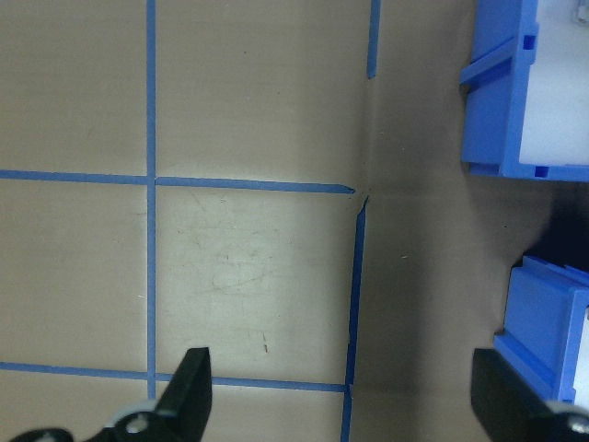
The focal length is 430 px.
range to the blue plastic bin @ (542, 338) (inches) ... 16.2
